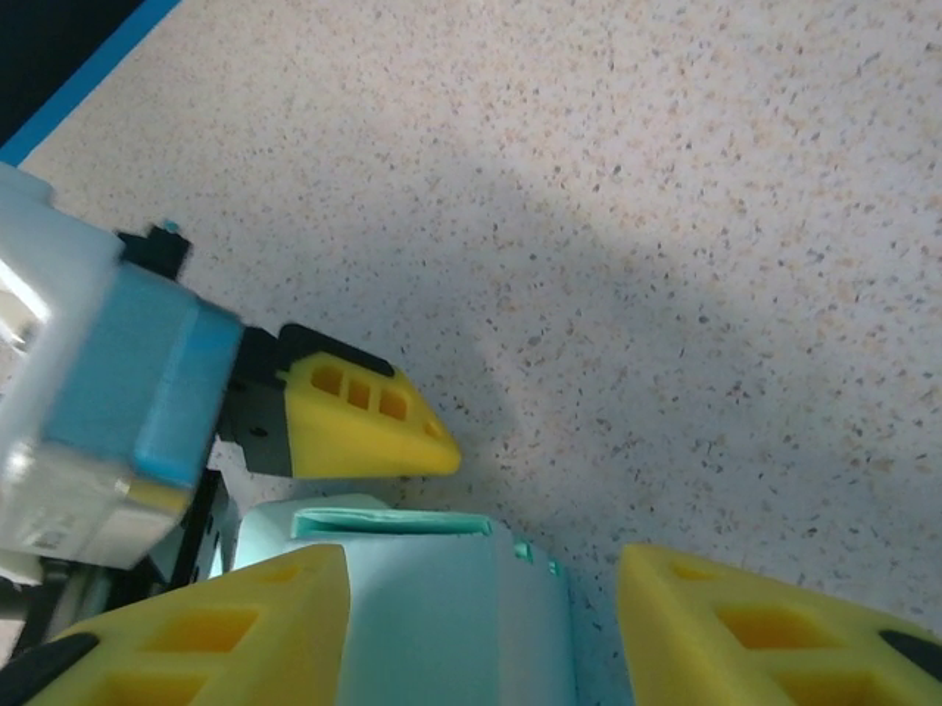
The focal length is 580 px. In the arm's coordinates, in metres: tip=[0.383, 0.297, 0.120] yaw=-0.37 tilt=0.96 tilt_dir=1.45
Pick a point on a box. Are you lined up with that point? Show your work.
Box: pixel (427, 618)
Spot straight below the gripper: (508, 580)
Gap right in the picture ≈ -0.015 m
Gap up in the picture ≈ -0.006 m
Picture right, in the arm's axes = (cos(yaw), sin(yaw)) = (cos(-0.37), sin(-0.37)) = (0.932, -0.362)
Picture up, in the arm's axes = (-sin(yaw), cos(yaw)) = (0.362, 0.932)
Move = gap right · picture right + gap up · picture up = -0.015 · (0.932, -0.362) + (-0.006) · (0.362, 0.932) = (-0.016, 0.000) m
Goal = tip + move = (0.383, 0.297) + (-0.016, 0.000) = (0.367, 0.297) m
Distance to move = √((-0.016)² + 0.000²) = 0.016 m
Lined up (within 0.02 m)? 0.016 < 0.02, so yes
